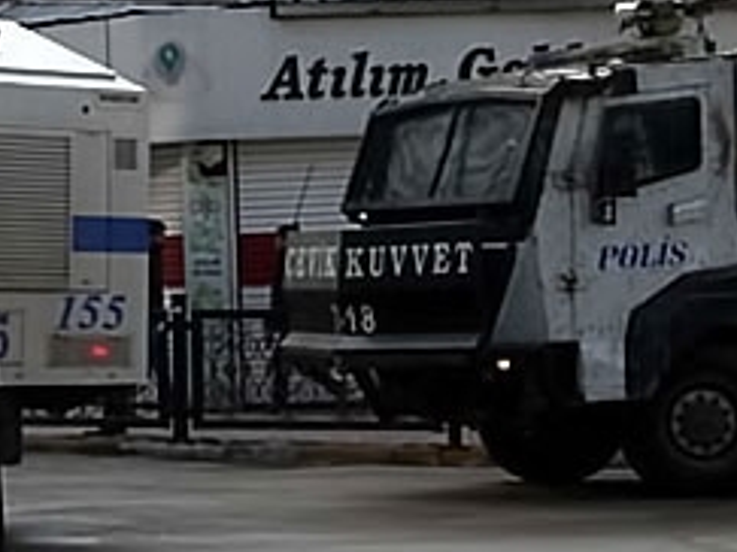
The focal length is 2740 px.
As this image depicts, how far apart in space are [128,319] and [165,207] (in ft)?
44.0

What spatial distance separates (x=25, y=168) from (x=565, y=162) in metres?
3.94

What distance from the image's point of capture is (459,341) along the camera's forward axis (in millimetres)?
17246

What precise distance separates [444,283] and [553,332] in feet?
2.44

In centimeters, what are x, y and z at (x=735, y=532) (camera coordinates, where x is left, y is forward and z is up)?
(-205, 1565, -143)

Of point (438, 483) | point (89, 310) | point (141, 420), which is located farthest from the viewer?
point (141, 420)

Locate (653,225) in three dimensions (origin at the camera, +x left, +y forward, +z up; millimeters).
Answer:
(-1793, 17546, 318)

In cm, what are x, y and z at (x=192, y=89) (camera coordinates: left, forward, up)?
(181, 2828, 193)

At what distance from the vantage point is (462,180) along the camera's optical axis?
17712mm

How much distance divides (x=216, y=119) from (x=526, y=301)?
11.5 m

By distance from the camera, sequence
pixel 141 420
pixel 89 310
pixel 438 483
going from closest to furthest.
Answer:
pixel 89 310 → pixel 438 483 → pixel 141 420

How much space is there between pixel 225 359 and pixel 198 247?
388cm

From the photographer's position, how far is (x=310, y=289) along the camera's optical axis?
18.3 meters

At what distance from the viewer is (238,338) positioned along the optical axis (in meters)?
24.9

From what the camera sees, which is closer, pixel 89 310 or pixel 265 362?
pixel 89 310

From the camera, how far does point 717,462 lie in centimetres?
1778

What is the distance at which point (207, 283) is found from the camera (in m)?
28.4

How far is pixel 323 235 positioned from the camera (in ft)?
59.9

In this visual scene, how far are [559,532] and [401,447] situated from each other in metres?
6.54

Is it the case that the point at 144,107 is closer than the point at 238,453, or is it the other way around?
the point at 144,107

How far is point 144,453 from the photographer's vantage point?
923 inches

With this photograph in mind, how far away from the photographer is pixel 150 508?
1786 centimetres

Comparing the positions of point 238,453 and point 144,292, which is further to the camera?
point 238,453
